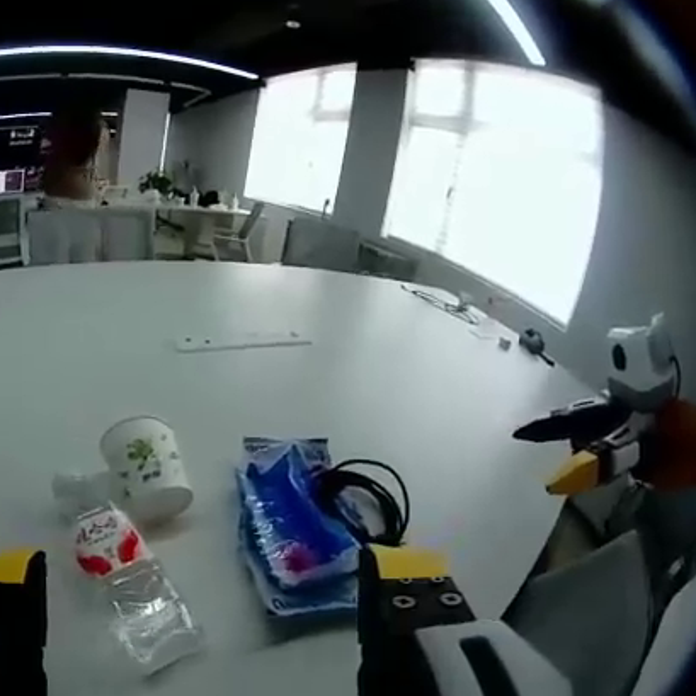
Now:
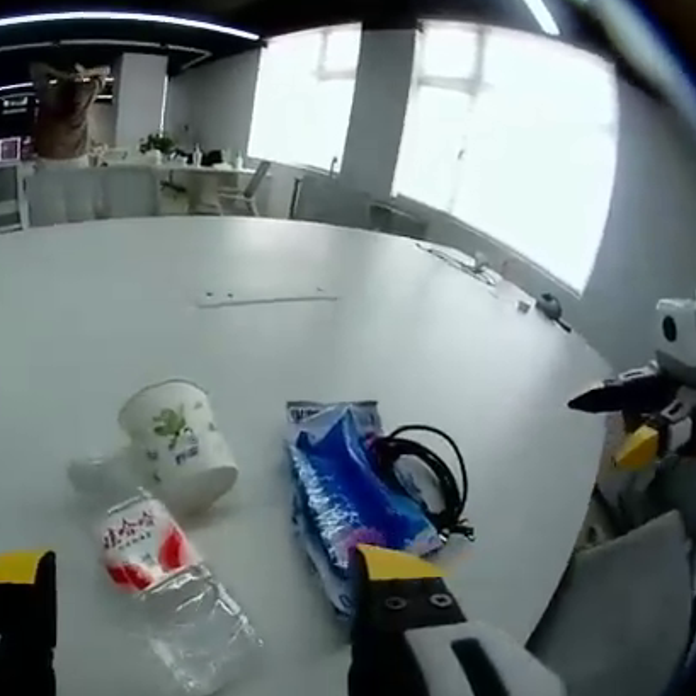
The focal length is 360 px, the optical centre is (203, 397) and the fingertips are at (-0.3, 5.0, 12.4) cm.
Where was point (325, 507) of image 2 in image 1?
[266, 527]
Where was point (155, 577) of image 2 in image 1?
[114, 566]
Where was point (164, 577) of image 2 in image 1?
[121, 567]
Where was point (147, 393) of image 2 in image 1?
[122, 426]
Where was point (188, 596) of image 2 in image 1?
[139, 584]
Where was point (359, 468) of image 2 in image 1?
[299, 496]
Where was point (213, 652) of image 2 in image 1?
[158, 634]
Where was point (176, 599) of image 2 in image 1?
[129, 586]
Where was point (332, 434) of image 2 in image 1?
[278, 466]
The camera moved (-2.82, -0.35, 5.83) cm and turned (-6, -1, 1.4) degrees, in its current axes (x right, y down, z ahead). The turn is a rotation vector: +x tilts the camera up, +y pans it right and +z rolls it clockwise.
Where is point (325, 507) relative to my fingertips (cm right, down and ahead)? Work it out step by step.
Match in image 1: (266, 527)
Lens distortion: too large to triangulate
Depth ≈ 24.1 cm
Right of the camera ≈ 8.9 cm
Down from the camera ≈ 8.0 cm
From the fingertips = (right, down, depth) - fingertips = (8.9, 8.0, 24.1) - (-0.3, 5.0, 12.4) = (9.2, 3.0, 11.7) cm
Between the fingers? no
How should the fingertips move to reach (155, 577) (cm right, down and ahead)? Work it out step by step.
Match in image 1: (114, 566)
Lens distortion: large, but it mostly cancels out here
Corrected for the turn = (114, 566) rotated by (6, 1, -1.4) degrees = (128, 523)
Disparity in y = 523 - 577 = -54 px
Pixels from centre = 523 - 397 = 126 px
Depth = (focal length · move down - pixels from centre · move ahead) / disparity = (360 · (-0.35) - 126 · 5.83) / (-54) = (-126 - 734.58) / (-54) = -860.58 / (-54) = 15.9 cm
Right of the camera ≈ -2.3 cm
Down from the camera ≈ 8.8 cm
From the fingertips = (right, down, depth) - fingertips = (-2.3, 8.8, 15.9) - (-0.3, 5.0, 12.4) = (-2.0, 3.8, 3.5) cm
Between the fingers? no
